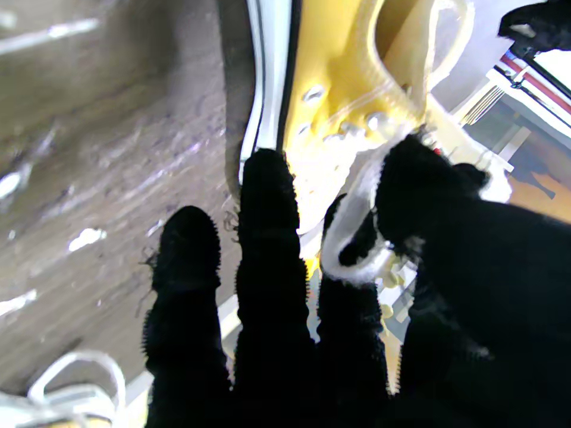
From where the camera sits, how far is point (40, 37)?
0.084 meters

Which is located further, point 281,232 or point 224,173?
point 224,173

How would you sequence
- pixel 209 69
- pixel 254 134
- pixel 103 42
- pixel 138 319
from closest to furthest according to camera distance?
pixel 103 42 → pixel 209 69 → pixel 254 134 → pixel 138 319

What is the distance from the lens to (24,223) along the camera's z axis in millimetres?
121

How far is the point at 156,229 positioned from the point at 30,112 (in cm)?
9.9

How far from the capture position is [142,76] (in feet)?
0.370

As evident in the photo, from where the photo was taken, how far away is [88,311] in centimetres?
20.0

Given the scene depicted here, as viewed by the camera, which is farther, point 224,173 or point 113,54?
point 224,173

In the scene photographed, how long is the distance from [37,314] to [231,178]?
119mm

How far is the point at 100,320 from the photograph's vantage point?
217 mm

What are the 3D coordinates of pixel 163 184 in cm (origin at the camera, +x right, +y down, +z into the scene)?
(-5.8, -1.4, 16.2)

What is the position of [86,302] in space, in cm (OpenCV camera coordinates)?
(-11.0, 5.0, 19.0)

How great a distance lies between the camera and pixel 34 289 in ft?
0.493

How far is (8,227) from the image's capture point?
0.118 metres

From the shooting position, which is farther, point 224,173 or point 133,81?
point 224,173

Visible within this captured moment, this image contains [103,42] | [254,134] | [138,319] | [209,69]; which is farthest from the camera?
[138,319]

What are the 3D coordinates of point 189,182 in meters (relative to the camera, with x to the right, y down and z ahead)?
(-0.050, -0.017, 0.177)

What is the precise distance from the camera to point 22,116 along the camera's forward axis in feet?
0.312

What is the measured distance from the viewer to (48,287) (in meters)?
0.156

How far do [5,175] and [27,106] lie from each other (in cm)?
2.4

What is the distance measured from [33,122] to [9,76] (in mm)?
15

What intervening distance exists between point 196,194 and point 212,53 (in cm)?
8.4

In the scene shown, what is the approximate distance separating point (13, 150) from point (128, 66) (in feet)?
0.133
